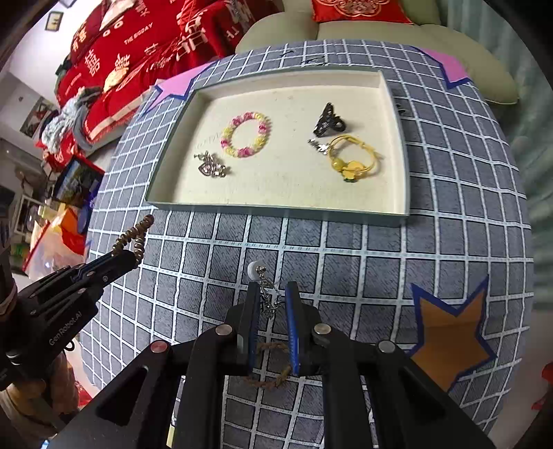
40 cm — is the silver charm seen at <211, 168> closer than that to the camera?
Yes

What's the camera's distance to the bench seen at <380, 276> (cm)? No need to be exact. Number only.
17

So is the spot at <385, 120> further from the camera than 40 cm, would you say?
No

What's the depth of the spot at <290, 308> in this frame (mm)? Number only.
91

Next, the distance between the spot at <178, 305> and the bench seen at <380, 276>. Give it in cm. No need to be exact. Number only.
22

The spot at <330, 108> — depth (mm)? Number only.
186

